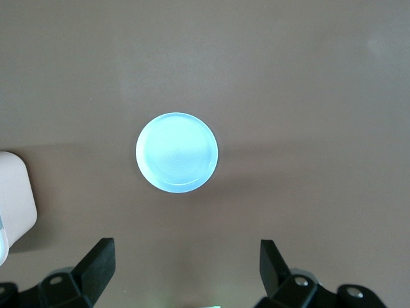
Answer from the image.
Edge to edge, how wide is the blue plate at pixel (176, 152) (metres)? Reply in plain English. Close to 0.185 m.
